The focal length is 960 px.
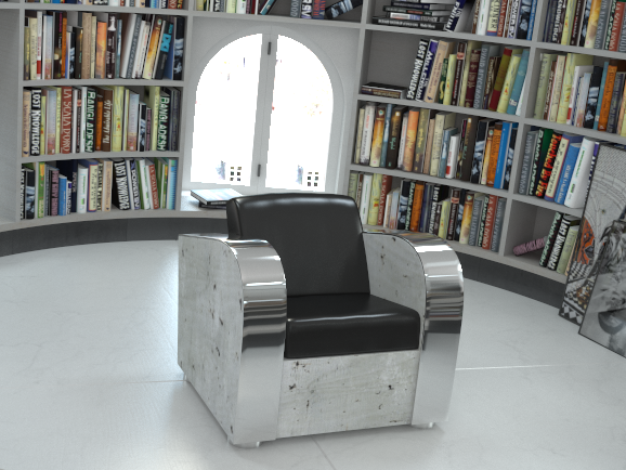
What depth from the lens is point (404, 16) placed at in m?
5.15

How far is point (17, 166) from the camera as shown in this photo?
4750 millimetres

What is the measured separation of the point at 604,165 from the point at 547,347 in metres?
0.90

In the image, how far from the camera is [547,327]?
466 centimetres

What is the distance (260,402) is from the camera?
3.14 meters

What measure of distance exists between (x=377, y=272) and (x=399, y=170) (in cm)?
180

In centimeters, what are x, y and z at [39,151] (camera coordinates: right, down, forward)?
(-141, -43, 485)

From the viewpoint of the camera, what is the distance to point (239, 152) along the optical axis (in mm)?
31198

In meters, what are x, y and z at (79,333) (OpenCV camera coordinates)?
(-0.98, 0.41, 3.98)

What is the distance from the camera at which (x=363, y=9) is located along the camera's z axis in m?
5.14

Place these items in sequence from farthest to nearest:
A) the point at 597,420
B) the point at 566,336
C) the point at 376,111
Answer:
1. the point at 376,111
2. the point at 566,336
3. the point at 597,420

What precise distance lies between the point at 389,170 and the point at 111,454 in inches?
107

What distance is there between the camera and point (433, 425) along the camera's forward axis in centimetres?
352

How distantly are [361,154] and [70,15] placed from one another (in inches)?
68.6

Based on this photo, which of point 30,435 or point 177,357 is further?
point 177,357

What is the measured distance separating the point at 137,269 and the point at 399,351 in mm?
1935

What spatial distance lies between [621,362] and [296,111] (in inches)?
1092

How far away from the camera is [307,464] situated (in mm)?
3155

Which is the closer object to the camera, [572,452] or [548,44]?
[572,452]

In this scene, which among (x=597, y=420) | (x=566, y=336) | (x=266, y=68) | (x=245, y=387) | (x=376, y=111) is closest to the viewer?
(x=245, y=387)

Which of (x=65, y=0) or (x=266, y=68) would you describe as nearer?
(x=65, y=0)

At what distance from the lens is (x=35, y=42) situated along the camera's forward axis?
4.67 m

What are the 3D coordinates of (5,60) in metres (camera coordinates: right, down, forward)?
(-1.54, -0.88, 4.68)
